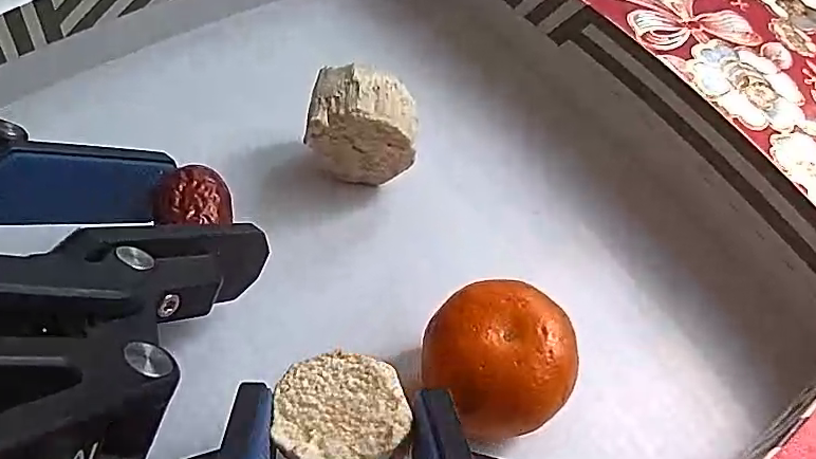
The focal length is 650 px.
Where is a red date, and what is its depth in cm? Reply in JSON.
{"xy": [193, 194], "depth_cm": 15.0}
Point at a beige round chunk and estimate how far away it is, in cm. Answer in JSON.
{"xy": [339, 408], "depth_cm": 11.4}
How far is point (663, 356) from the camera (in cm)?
14.9
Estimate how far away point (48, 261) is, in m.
0.09
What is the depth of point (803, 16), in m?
0.25
